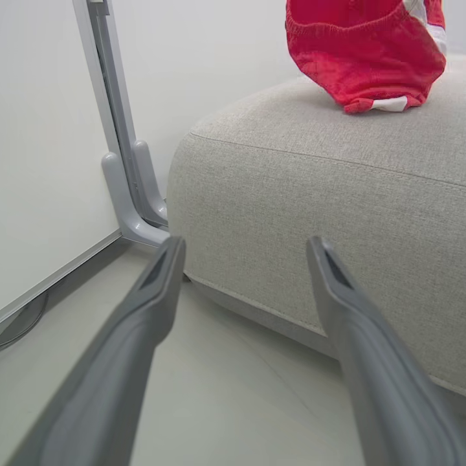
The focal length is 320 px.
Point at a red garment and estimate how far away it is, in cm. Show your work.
Location: (366, 44)
Edge pixels: (292, 56), (444, 56)
Size in pixels = 444 - 292 = 152 px
True size: about 16.5 cm
Depth = focal length * true size / size in pixels = 320 * 16.5 / 152 = 34.7 cm
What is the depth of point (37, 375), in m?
0.489
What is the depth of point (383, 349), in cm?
6.3
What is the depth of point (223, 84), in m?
0.892
